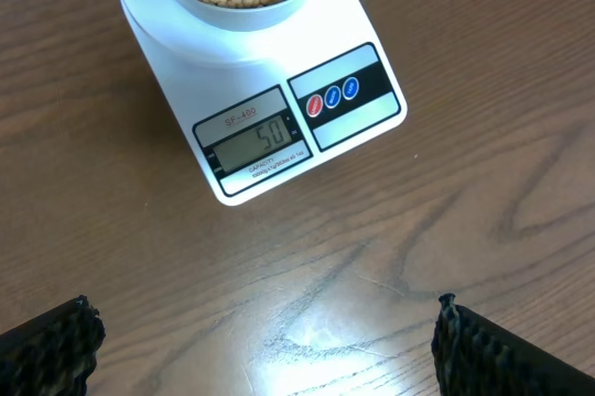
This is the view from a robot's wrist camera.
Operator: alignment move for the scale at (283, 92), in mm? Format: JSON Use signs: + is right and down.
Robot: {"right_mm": 9, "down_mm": -29}
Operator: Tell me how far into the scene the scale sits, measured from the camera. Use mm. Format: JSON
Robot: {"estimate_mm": 247}
